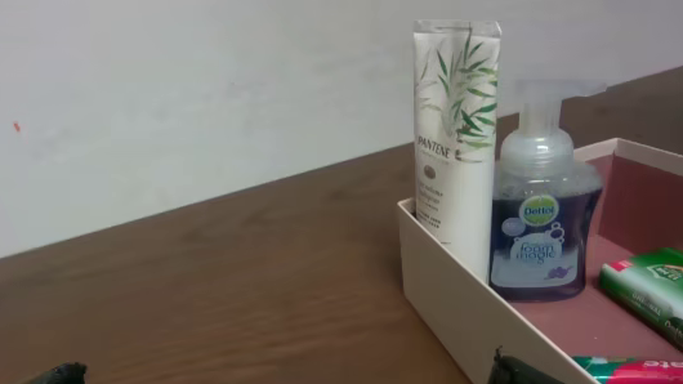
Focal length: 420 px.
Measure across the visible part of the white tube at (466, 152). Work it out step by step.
True size ≈ 4.9 cm
Edges: (415, 152), (494, 152)
Size in the image = 494 − 415 = 79 px
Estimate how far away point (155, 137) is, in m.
0.558
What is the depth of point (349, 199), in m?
0.524
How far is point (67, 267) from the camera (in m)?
0.523
